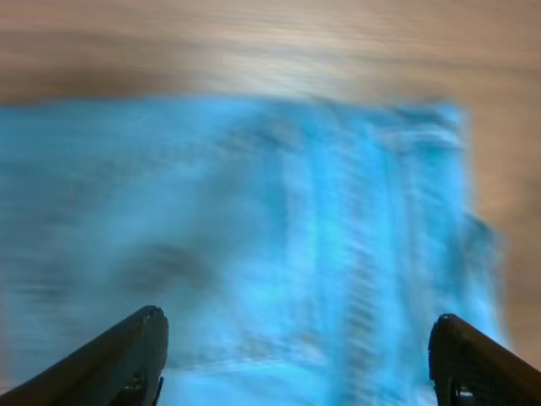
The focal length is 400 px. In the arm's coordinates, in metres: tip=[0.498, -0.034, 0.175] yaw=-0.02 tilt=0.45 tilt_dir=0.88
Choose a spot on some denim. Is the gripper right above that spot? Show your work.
Denim: pixel (265, 213)
Where the gripper would land: (223, 209)
Gap right in the picture: about 0.028 m
Gap up in the picture: about -0.004 m
Picture right, in the arm's axes = (cos(yaw), sin(yaw)) = (cos(-0.02), sin(-0.02)) = (1.000, -0.020)
Picture up, in the arm's axes = (-sin(yaw), cos(yaw)) = (0.020, 1.000)
Move = gap right * picture right + gap up * picture up = 0.028 * (1.000, -0.020) + (-0.004) * (0.020, 1.000) = (0.028, -0.005) m
Target = tip + move = (0.498, -0.034) + (0.028, -0.005) = (0.526, -0.039) m
Length of the move = sqrt(0.028^2 + (-0.005)^2) = 0.028 m
Lined up (within 0.02 m)? 0.028 >= 0.02, so no
